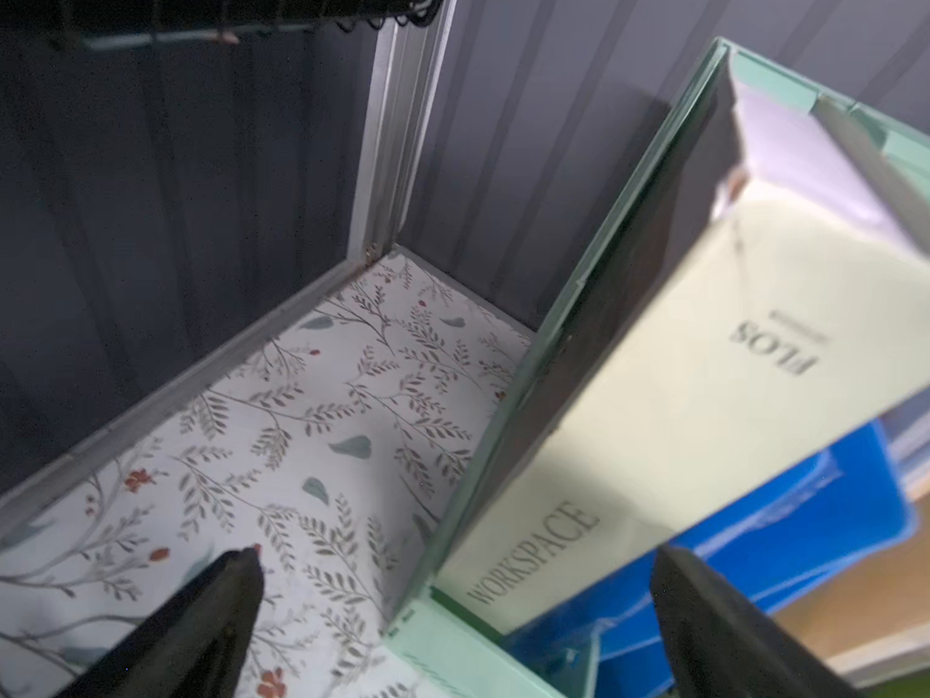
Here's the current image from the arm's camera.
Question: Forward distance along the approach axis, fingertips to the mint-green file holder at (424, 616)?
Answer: 0.049 m

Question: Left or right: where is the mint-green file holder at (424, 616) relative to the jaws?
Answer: left

